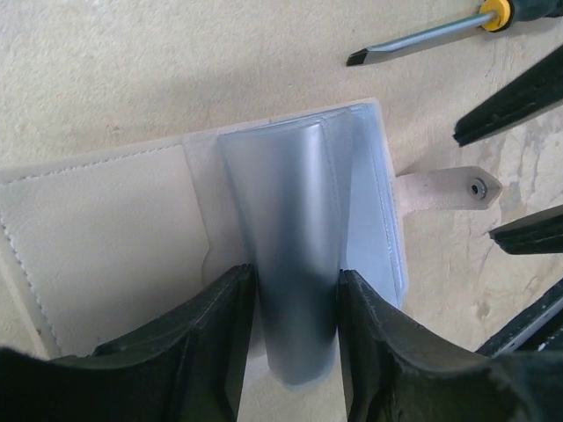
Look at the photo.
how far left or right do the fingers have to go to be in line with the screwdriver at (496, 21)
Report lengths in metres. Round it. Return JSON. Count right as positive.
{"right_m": 0.11}
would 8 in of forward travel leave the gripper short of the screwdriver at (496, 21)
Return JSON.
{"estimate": false}
